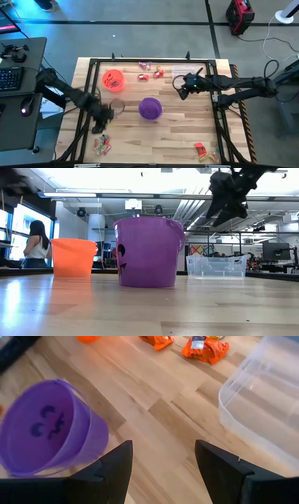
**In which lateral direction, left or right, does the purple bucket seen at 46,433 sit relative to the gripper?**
My answer: left.

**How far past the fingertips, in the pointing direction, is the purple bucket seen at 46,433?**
Close to 0.180 meters.

